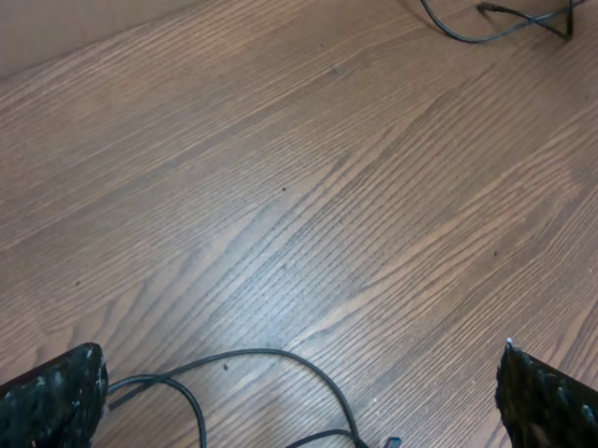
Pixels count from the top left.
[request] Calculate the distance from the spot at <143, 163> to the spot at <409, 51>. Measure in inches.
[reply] 13.7 inches.
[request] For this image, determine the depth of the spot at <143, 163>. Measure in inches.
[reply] 15.6 inches.
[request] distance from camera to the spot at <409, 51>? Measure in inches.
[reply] 19.9 inches.
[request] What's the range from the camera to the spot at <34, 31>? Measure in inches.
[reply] 15.3 inches.
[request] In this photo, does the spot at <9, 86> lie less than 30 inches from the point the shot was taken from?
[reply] Yes.
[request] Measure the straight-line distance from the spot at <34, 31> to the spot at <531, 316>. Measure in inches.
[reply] 22.2 inches.
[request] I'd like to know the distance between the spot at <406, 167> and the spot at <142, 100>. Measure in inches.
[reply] 11.4 inches.
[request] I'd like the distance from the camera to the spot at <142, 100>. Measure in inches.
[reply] 16.6 inches.
